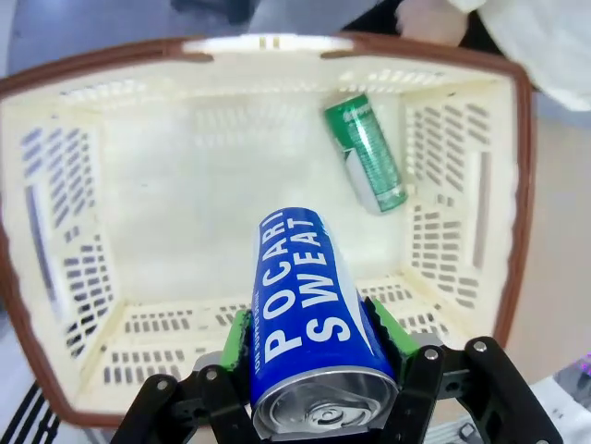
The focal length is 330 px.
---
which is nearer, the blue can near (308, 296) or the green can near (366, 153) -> blue can
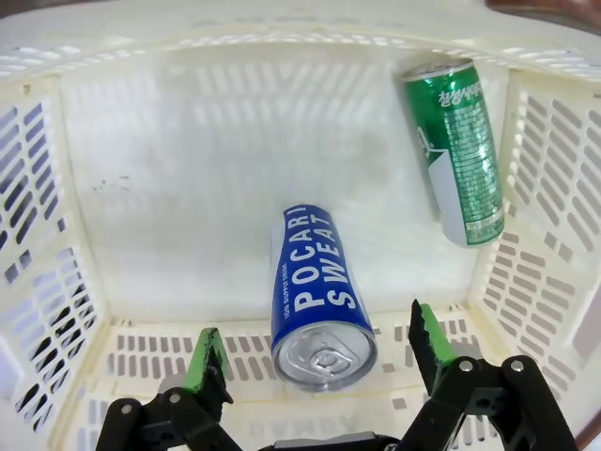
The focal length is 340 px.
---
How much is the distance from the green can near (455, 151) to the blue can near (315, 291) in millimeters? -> 127
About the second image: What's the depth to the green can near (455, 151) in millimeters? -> 200
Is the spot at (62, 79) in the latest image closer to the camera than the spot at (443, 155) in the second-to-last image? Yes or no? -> Yes.
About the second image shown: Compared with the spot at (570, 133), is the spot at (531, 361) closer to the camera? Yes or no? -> Yes.
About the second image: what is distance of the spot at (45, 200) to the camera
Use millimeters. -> 201
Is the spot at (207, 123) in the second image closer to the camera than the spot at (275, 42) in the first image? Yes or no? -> No.
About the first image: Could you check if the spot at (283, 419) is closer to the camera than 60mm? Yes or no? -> No.
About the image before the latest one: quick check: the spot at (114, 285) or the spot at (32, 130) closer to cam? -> spot at (32, 130)
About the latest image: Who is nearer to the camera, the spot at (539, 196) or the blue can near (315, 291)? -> blue can near (315, 291)
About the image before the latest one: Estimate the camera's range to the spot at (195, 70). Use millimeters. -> 199
